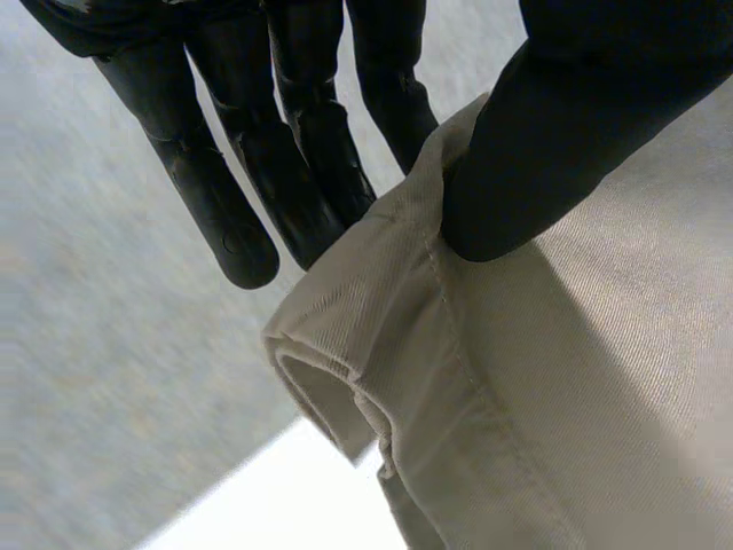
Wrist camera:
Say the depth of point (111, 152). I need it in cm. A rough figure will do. 64 cm.
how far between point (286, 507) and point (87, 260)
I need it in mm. 434 mm.
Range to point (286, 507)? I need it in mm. 558 mm.
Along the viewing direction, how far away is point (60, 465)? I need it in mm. 624 mm.
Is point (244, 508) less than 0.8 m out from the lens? Yes.
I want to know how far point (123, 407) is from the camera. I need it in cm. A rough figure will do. 65 cm.
